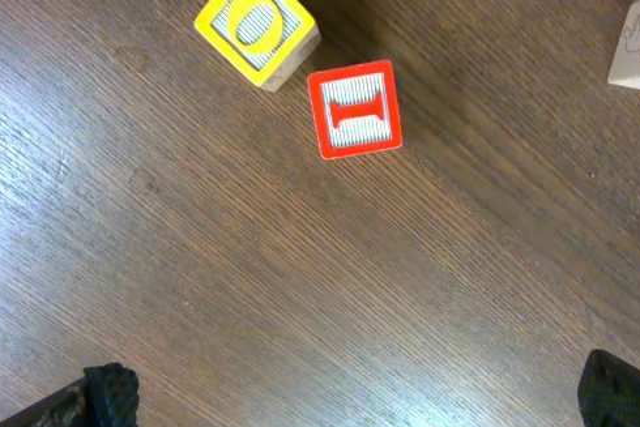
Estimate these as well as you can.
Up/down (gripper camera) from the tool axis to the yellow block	up
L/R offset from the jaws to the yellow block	0.027 m left
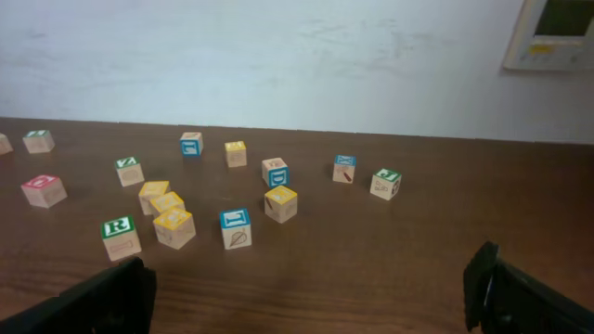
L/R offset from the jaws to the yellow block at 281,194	0.017 m left
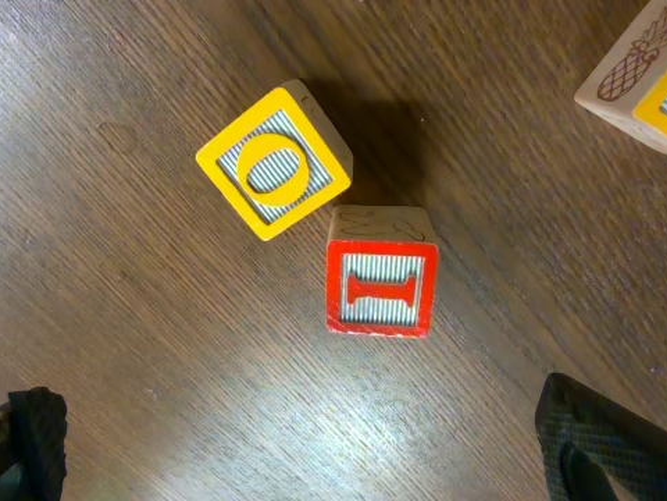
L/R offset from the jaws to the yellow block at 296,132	0.003 m right
